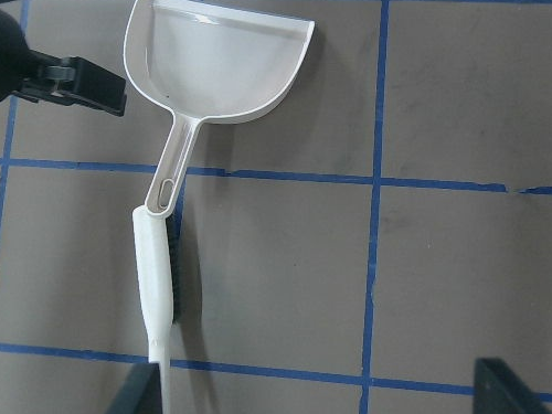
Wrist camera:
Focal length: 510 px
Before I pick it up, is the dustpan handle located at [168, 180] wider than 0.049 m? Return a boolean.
false
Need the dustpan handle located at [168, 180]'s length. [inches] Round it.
5 in
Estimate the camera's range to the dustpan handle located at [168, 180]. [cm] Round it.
58 cm
